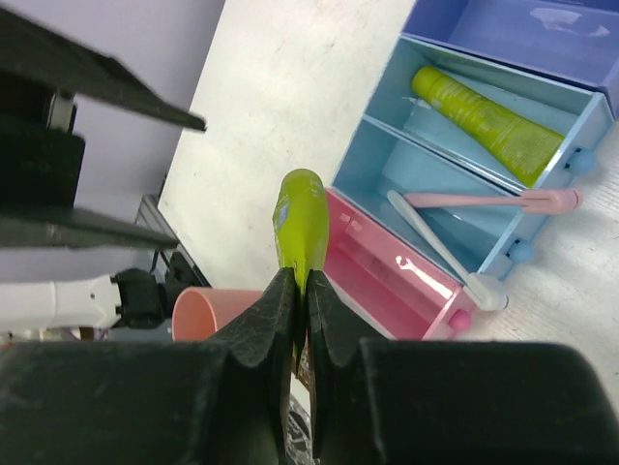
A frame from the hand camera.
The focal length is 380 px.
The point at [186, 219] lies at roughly 0.712 meters from the camera.
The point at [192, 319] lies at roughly 0.427 meters from the camera.
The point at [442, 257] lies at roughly 0.306 meters from the camera.
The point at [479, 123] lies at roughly 0.321 meters from the camera.
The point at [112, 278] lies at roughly 0.555 meters from the camera.
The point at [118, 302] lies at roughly 0.541 meters from the camera.
